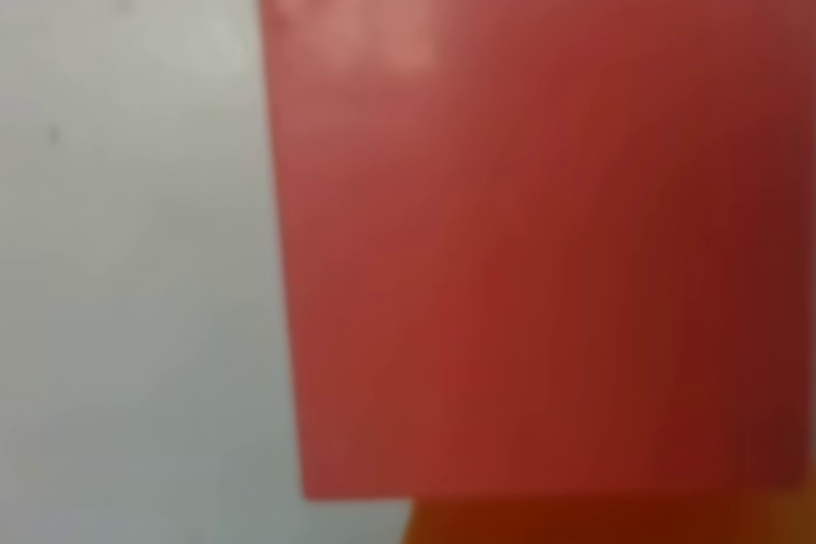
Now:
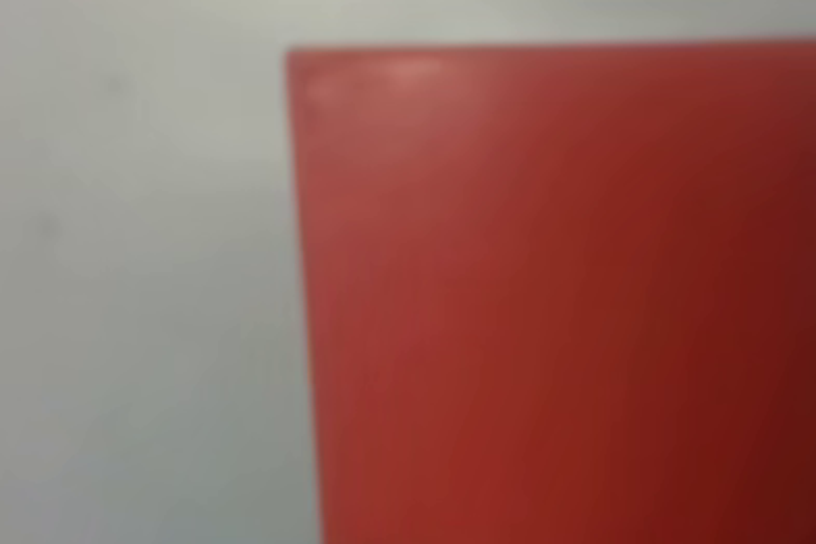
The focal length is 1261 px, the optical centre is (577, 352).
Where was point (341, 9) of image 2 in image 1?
out of view
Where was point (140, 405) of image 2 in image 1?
[136, 294]
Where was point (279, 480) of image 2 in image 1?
[263, 365]
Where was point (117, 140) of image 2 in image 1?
[120, 49]
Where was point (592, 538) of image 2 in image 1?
[548, 380]
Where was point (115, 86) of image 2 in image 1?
out of view
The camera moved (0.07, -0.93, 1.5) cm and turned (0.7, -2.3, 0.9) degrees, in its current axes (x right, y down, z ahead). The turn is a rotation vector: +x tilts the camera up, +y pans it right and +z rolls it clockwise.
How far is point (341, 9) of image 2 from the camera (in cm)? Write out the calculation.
Match in image 1: out of view, so can't triangulate
Depth ≈ 12.0 cm
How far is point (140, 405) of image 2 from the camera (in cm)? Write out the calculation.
Match in image 1: (136, 294)
Lens distortion: small
Without the rotation = (136, 294) rotated by (-0.7, 2.3, -0.9) degrees = (192, 317)
Parallax in y = 317 − 405 = -88 px
Pixels from centre = 317 − 352 = -35 px
Depth = (focal length × move down − pixels from centre × move ahead) ÷ parallax = (1261 × (-0.93) − (-35) × 1.5) ÷ (-88) = (-1172.73 − (-52.5)) ÷ (-88) = -1120.23 ÷ (-88) = 12.7 cm
